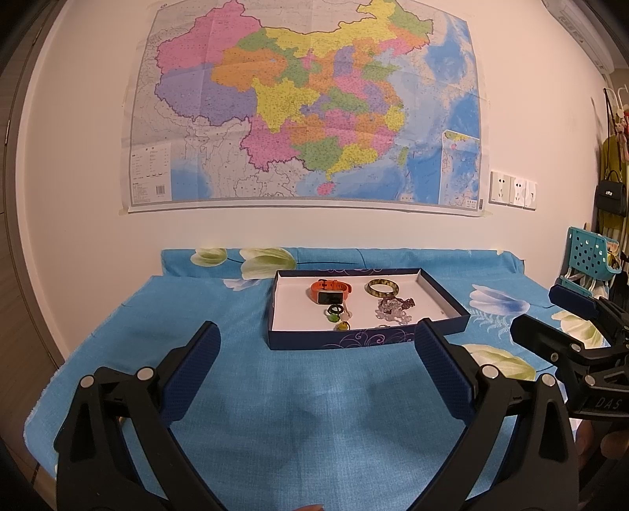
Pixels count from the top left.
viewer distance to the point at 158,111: 406 millimeters
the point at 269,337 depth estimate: 281 millimeters
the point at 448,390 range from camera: 70 millimeters
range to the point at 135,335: 266 millimeters
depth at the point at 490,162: 493 millimeters
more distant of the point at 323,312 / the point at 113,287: the point at 113,287
